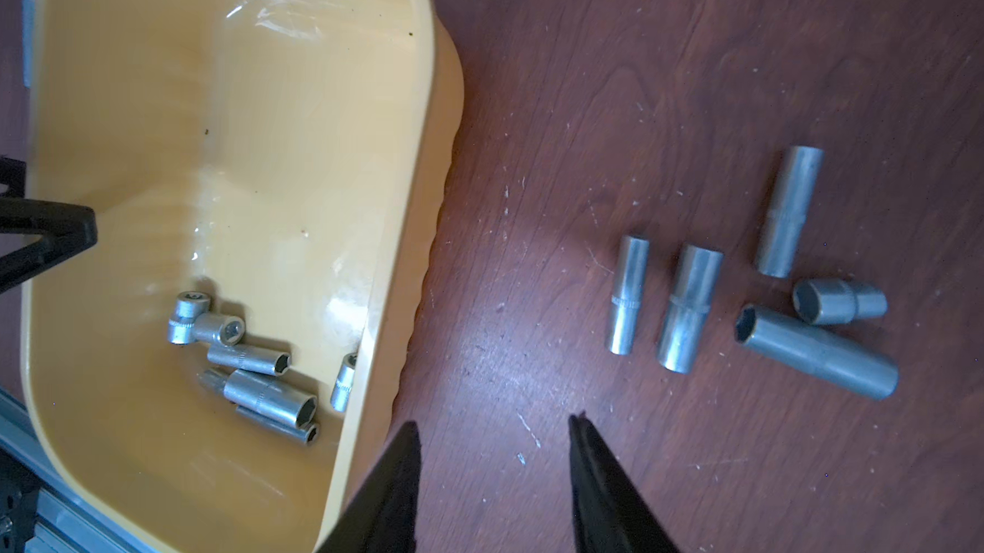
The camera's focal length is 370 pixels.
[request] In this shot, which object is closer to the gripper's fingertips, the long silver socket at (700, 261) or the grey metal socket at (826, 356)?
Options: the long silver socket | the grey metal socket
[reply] the long silver socket
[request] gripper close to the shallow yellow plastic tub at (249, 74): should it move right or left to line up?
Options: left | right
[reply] left
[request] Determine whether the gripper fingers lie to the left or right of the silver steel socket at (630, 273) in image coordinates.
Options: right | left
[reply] left
